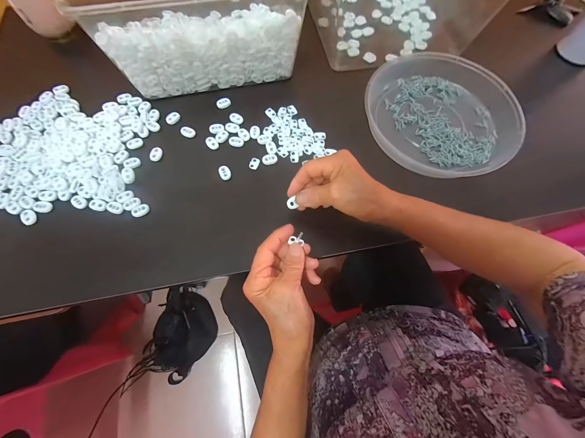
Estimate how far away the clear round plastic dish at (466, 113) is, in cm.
39.8
